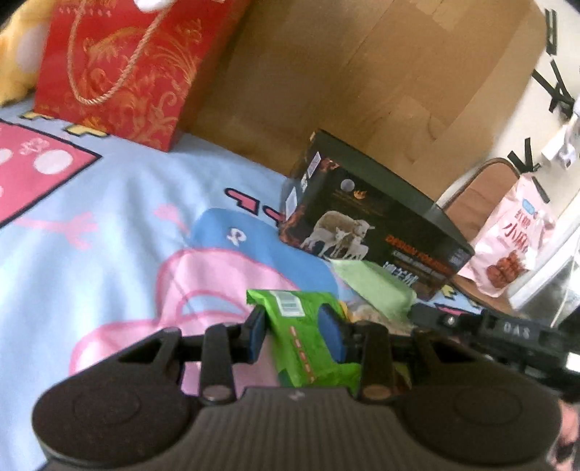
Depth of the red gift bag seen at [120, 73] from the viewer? 17.1 centimeters from the camera.
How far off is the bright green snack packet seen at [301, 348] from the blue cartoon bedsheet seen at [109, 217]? My estimate is 14.8 centimeters.
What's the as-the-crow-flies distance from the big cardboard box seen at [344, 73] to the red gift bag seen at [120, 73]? My estimate is 26.1 centimeters.
